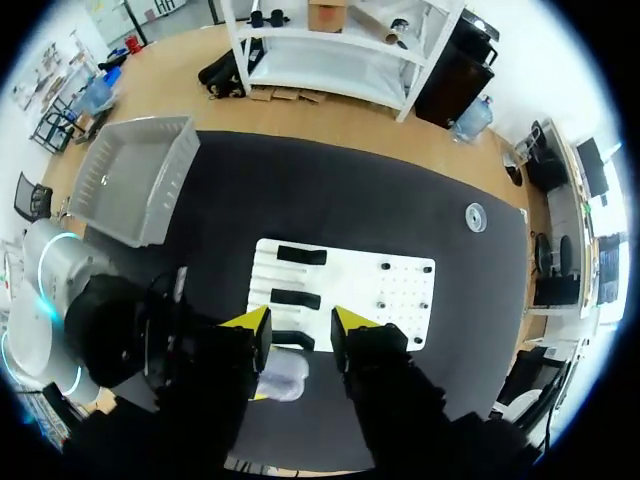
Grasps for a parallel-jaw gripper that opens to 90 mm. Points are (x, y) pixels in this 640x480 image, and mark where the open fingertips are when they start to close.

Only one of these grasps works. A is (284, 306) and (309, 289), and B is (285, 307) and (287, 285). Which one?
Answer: B

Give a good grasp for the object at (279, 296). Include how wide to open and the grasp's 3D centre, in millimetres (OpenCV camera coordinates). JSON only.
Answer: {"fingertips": [[293, 311], [297, 283]], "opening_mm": 42, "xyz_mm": [-17, 92, 291]}

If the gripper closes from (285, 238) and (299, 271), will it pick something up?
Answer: Yes

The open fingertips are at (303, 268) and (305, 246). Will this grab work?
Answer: Yes

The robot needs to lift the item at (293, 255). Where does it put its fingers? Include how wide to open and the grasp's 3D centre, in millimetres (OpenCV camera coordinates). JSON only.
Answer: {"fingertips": [[299, 271], [303, 243]], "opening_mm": 41, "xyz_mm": [-9, 34, 304]}

